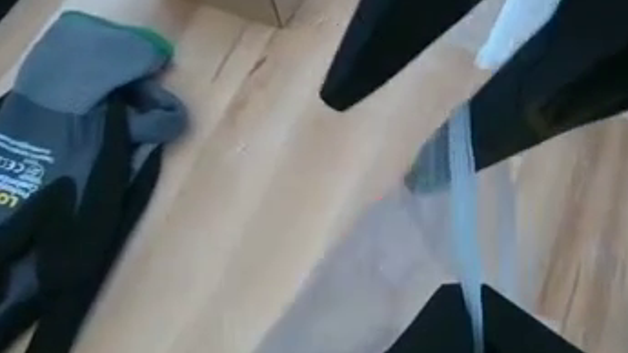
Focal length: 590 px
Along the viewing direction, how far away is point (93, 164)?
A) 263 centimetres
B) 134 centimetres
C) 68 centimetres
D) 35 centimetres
D) 35 centimetres
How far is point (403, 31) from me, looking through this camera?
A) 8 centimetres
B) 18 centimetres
B) 18 centimetres
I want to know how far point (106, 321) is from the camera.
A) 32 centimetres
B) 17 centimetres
A) 32 centimetres
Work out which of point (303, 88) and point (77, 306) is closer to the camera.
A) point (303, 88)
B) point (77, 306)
B) point (77, 306)
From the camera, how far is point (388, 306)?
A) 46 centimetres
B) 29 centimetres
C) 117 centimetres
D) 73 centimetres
B) 29 centimetres
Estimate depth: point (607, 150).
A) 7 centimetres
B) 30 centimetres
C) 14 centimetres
B) 30 centimetres
